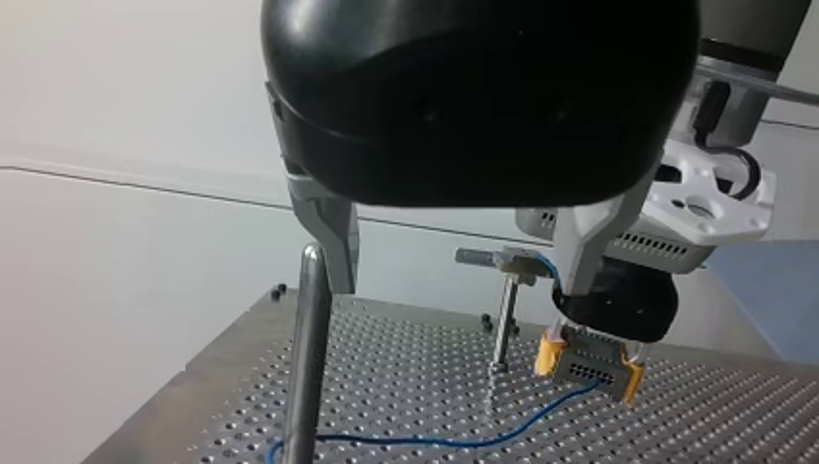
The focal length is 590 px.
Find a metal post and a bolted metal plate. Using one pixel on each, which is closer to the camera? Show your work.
Metal post: pixel (313, 310), depth ≈ 20.0 cm
Bolted metal plate: pixel (410, 385), depth ≈ 47.9 cm
Compare the depths: 20.0 < 47.9
Closer: metal post
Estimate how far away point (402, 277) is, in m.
1.17
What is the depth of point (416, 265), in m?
1.16
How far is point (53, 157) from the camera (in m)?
1.19
